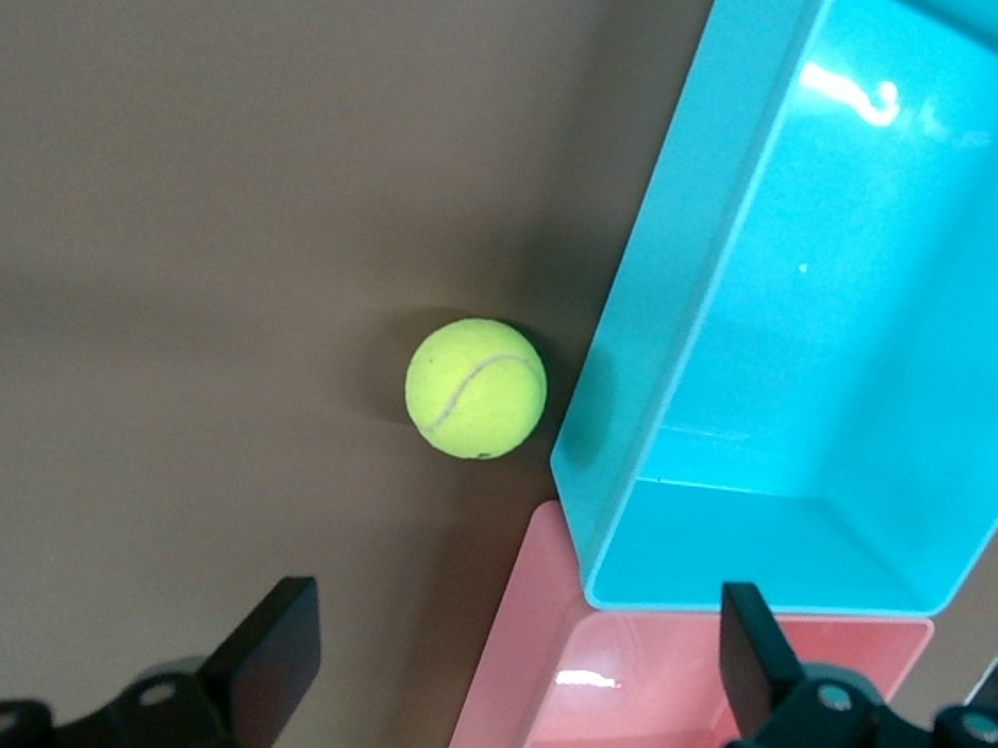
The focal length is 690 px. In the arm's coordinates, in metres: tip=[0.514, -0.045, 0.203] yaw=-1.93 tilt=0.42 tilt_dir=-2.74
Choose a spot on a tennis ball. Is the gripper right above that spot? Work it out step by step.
Tennis ball: at (473, 386)
Going straight down, the gripper lands at: (434, 340)
Error right in the picture ≈ 0.013 m
Error up in the picture ≈ -0.014 m
Picture right, in the arm's axes = (cos(yaw), sin(yaw)) = (cos(-1.93), sin(-1.93)) = (-0.352, -0.936)
Picture up, in the arm's axes = (-sin(yaw), cos(yaw)) = (0.936, -0.352)
Move = error right × picture right + error up × picture up = 0.013 × (-0.352, -0.936) + (-0.014) × (0.936, -0.352) = (-0.018, -0.007) m
Goal = tip + move = (0.514, -0.045) + (-0.018, -0.007) = (0.496, -0.052) m
Length of the move = √((-0.018)² + (-0.007)²) = 0.019 m
Lined up (within 0.02 m)? 0.019 < 0.02, so yes
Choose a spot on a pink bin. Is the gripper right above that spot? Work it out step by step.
Pink bin: at (531, 683)
Going straight down, the gripper lands at: (434, 340)
Error right in the picture ≈ 0.029 m
Error up in the picture ≈ -0.180 m
Picture right, in the arm's axes = (cos(yaw), sin(yaw)) = (cos(-1.93), sin(-1.93)) = (-0.352, -0.936)
Picture up, in the arm's axes = (-sin(yaw), cos(yaw)) = (0.936, -0.352)
Move = error right × picture right + error up × picture up = 0.029 × (-0.352, -0.936) + (-0.180) × (0.936, -0.352) = (-0.179, 0.036) m
Goal = tip + move = (0.514, -0.045) + (-0.179, 0.036) = (0.335, -0.009) m
Length of the move = √((-0.179)² + 0.036²) = 0.183 m
Lined up (within 0.02 m)? 0.183 ≥ 0.02, so no
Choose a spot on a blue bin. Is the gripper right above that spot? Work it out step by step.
Blue bin: at (705, 223)
Going straight down, the gripper lands at: (434, 340)
Error right in the picture ≈ 0.106 m
Error up in the picture ≈ 0.056 m
Picture right, in the arm's axes = (cos(yaw), sin(yaw)) = (cos(-1.93), sin(-1.93)) = (-0.352, -0.936)
Picture up, in the arm's axes = (-sin(yaw), cos(yaw)) = (0.936, -0.352)
Move = error right × picture right + error up × picture up = 0.106 × (-0.352, -0.936) + 0.056 × (0.936, -0.352) = (0.015, -0.119) m
Goal = tip + move = (0.514, -0.045) + (0.015, -0.119) = (0.529, -0.164) m
Length of the move = √(0.015² + (-0.119)²) = 0.120 m
Lined up (within 0.02 m)? 0.120 ≥ 0.02, so no
